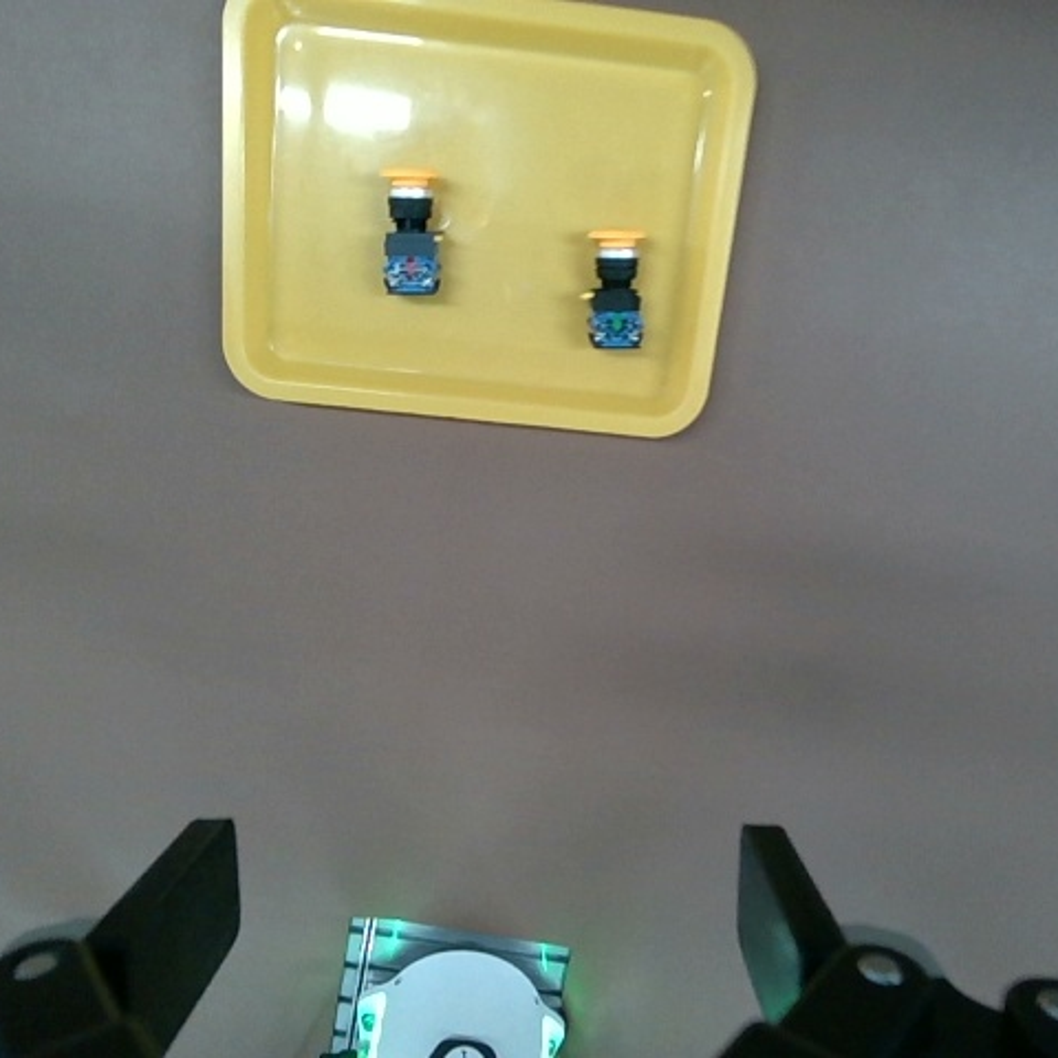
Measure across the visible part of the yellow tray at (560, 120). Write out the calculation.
Actual size ≈ 33.3 cm
Edges: (223, 181), (732, 231)
Apparent size = sqrt((732 - 223)^2 + (231 - 181)^2) = 511 px
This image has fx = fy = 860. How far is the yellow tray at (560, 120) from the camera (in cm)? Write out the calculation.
Depth = focal length * actual size / apparent size = 860 * 33.3 / 511 = 56.0 cm
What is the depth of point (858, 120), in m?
0.569
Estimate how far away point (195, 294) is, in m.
0.592
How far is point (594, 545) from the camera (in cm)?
65.0
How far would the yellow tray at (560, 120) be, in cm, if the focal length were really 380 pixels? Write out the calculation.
Depth = focal length * actual size / apparent size = 380 * 33.3 / 511 = 24.8 cm
